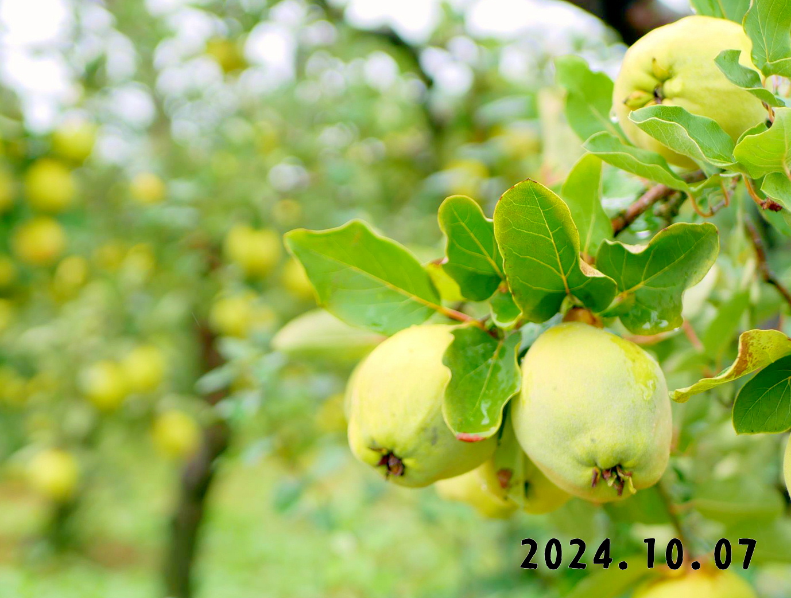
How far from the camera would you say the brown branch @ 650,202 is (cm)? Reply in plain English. The distance from the camera to the brown branch @ 650,202 is 52.7 cm.
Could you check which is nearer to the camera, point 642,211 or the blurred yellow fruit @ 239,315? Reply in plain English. In this photo, of point 642,211 and the blurred yellow fruit @ 239,315, the one closer to the camera is point 642,211.
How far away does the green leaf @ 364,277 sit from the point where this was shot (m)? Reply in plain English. The z-distance from the camera to the green leaf @ 364,277 is 0.531 m.
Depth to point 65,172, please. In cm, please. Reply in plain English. In this image, the depth of point 65,172 is roughly 132.1 cm.
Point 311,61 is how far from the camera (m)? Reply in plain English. Looking through the camera, point 311,61 is about 1.724 m away.
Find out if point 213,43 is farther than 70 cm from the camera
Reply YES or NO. YES
